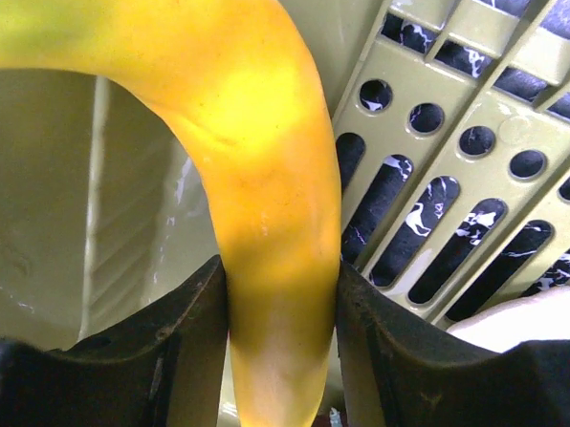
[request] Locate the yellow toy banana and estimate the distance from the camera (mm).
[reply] <263, 146>, 92mm
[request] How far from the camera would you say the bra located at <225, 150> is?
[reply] No bra in this image
